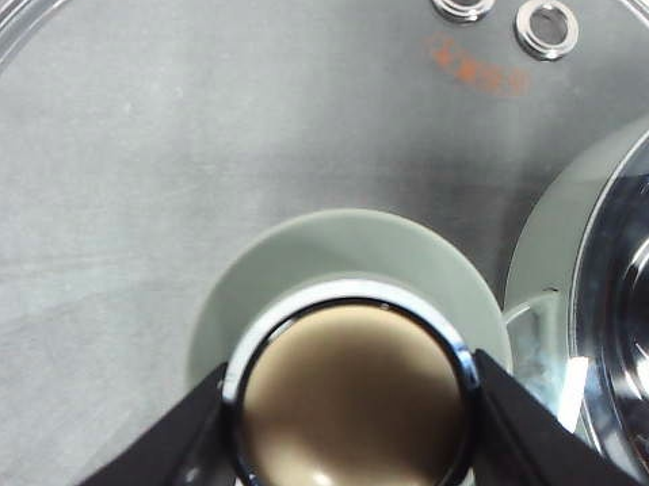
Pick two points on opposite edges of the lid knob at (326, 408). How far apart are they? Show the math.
Actual size ≈ 4.3 cm
Edges: (222, 399), (473, 421)
Size in the image = √((473 - 222)² + (421 - 399)²) = 252 px
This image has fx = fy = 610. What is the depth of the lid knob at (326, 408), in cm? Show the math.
Distance from the camera = focal length × actual size / size in the image = 610 × 4.3 / 252 = 10.4 cm
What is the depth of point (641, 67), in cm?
40.6
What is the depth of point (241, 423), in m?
0.103
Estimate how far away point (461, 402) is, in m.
0.104
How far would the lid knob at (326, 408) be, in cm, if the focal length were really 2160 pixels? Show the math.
Distance from the camera = focal length × actual size / size in the image = 2160 × 4.3 / 252 = 36.9 cm
